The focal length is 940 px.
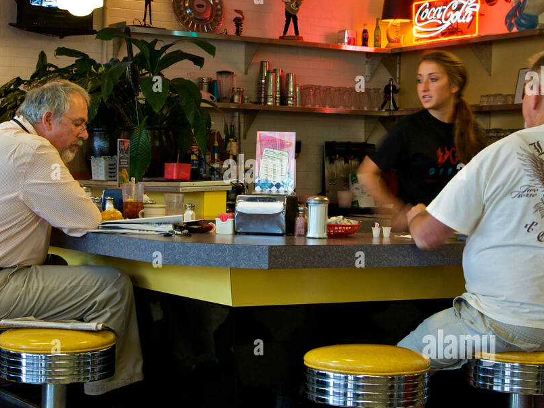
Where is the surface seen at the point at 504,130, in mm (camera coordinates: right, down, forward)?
(1986, -627, 8020)

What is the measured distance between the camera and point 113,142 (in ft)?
21.1

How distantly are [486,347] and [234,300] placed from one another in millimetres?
830

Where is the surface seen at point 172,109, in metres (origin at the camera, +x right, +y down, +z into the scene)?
(-0.68, -0.65, 6.40)

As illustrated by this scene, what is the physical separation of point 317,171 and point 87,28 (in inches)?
104

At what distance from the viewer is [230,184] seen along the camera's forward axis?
5357 millimetres

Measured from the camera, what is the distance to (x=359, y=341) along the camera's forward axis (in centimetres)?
340

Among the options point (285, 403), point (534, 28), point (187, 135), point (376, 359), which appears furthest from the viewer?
point (534, 28)

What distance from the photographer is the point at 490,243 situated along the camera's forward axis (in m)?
2.95

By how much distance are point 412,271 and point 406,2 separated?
617 centimetres

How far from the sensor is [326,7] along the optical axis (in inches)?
363

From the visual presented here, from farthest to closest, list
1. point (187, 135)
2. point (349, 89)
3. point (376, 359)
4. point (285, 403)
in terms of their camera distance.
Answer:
point (349, 89)
point (187, 135)
point (285, 403)
point (376, 359)

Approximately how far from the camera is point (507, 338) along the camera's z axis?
2.92 meters

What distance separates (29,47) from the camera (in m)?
8.03

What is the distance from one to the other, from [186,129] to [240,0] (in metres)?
2.77

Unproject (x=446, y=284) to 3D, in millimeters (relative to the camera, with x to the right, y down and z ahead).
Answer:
(661, 304, 3556)

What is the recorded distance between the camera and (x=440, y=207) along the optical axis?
299 centimetres

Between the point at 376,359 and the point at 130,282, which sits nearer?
the point at 376,359

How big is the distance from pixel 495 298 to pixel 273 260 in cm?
71

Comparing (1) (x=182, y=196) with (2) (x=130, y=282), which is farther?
(1) (x=182, y=196)

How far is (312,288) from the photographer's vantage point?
3268 mm

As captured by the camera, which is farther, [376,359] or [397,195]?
[397,195]

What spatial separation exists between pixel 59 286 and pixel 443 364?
1.47 meters
